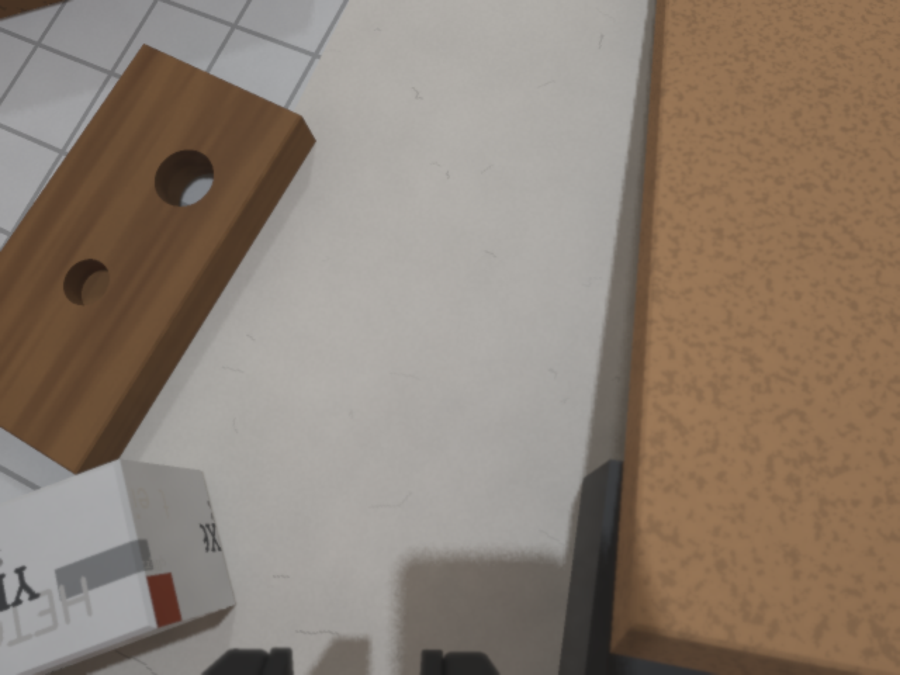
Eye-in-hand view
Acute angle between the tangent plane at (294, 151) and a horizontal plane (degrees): 90
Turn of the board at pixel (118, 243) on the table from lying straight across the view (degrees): 61
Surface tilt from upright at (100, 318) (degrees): 90
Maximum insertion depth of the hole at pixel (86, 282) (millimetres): 6
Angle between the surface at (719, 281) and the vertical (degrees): 70
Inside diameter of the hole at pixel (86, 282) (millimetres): 10
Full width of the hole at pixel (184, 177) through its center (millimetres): 13
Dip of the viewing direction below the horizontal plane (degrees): 75
